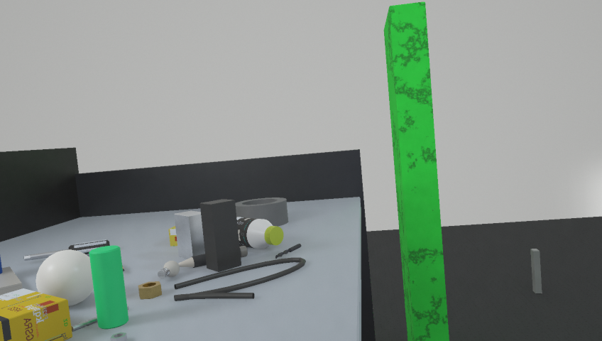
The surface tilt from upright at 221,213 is 0 deg.
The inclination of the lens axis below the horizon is 4 deg.
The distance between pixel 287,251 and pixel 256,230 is 64 millimeters.
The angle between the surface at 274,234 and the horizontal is 89 deg.
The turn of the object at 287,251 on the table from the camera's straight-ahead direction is 30 deg.
